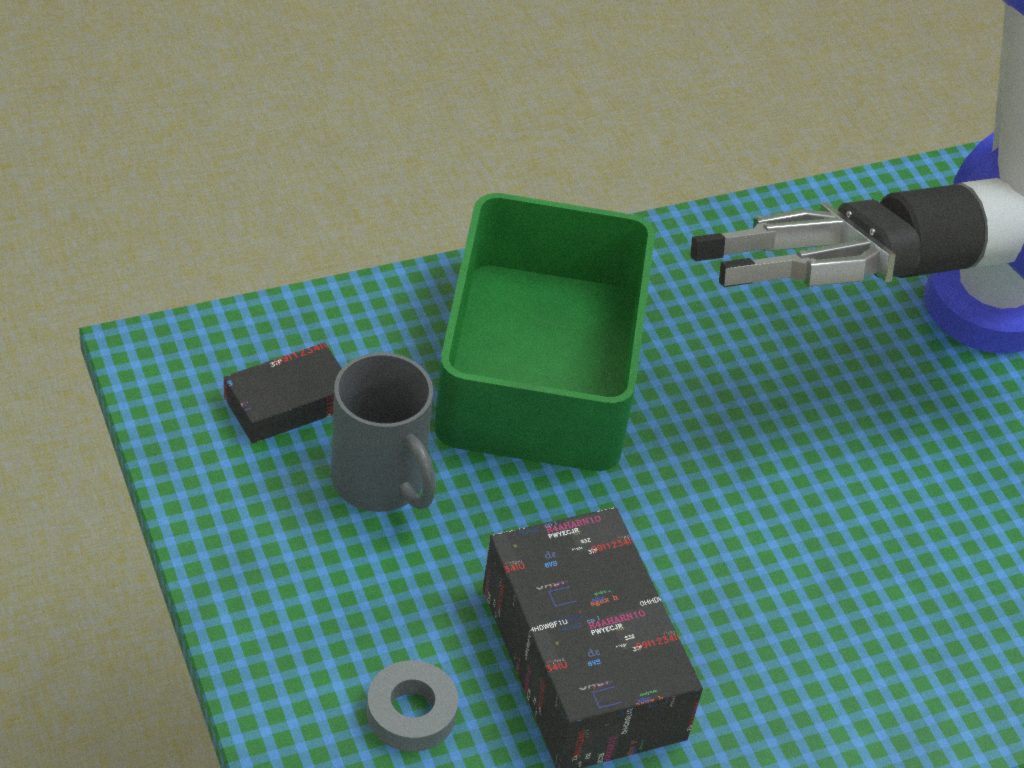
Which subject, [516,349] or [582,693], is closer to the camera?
[582,693]

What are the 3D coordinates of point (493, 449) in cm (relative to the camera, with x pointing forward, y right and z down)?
(163.0, -1.5, 5.2)

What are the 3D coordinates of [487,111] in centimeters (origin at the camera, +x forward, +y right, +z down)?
(290.6, -3.5, -38.8)

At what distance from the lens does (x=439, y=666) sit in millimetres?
1497

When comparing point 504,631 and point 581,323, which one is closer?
point 504,631

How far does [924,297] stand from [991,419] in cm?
14.0

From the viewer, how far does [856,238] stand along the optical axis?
5.004 feet

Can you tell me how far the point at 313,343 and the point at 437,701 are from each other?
14.68 inches

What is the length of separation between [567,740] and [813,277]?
0.38 meters

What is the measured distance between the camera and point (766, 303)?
1.78 metres

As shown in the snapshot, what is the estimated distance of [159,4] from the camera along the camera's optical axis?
9.829ft

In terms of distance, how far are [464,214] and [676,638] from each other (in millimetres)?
1388

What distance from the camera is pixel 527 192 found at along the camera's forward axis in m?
2.80

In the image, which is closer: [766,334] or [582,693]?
[582,693]

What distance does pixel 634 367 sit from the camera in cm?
159.8

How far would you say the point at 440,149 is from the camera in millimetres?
2844

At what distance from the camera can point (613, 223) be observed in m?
1.72
